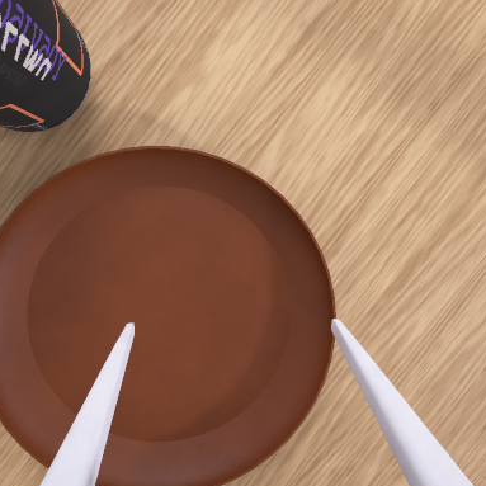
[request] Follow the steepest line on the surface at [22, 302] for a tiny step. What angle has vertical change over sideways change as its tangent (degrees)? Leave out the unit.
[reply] 27
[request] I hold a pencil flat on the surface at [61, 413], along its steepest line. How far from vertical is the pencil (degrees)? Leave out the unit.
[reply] 61
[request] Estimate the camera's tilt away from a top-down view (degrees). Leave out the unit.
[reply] 11
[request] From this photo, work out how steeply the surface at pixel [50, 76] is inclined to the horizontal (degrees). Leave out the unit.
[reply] 90
